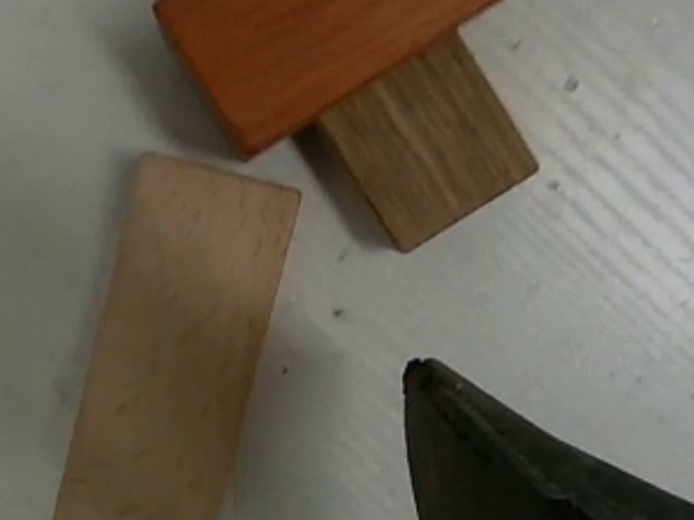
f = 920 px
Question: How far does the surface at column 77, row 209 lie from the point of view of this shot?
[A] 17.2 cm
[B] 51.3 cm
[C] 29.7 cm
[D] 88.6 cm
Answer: A

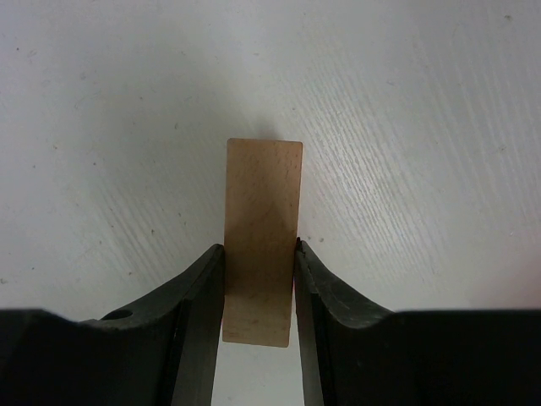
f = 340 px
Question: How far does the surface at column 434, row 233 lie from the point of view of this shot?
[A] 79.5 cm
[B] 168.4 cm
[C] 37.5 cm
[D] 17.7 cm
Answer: D

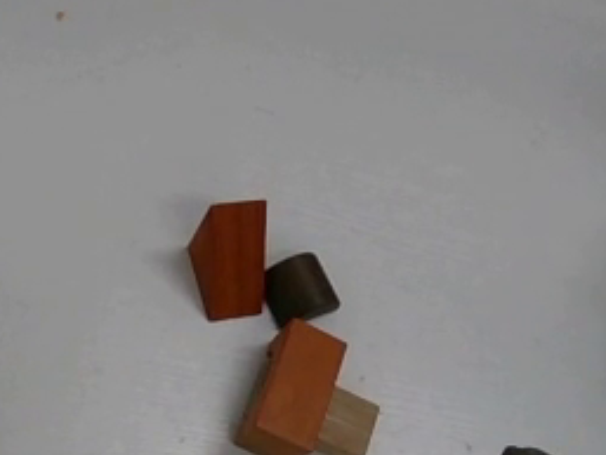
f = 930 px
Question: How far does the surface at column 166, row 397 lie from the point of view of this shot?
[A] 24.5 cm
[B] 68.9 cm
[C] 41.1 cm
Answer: C

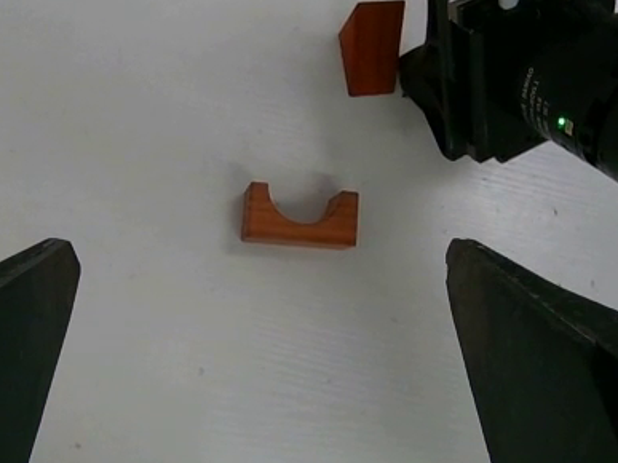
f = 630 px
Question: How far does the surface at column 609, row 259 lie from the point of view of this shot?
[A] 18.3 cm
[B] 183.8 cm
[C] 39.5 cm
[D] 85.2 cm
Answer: C

